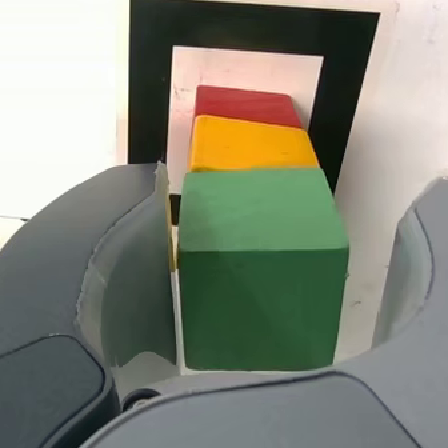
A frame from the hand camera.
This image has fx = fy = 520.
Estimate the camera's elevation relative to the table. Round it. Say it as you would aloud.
twenty-two centimetres

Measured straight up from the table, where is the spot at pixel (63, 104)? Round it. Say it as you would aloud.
zero centimetres

